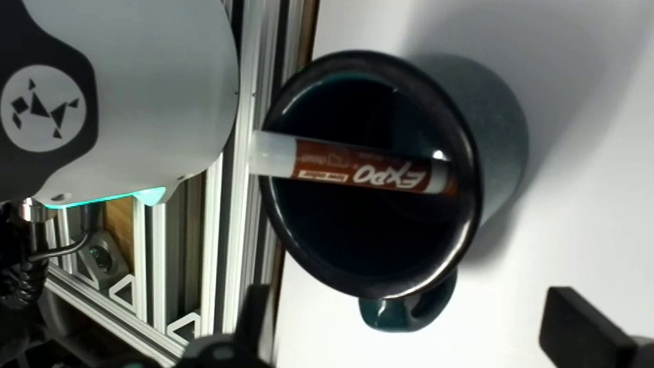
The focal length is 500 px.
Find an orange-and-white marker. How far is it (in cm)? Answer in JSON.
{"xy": [288, 156], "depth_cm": 20.8}
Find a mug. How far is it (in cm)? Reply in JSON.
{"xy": [428, 106], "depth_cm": 18.0}
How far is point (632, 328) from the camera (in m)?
0.25
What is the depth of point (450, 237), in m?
0.20
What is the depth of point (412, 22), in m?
0.26
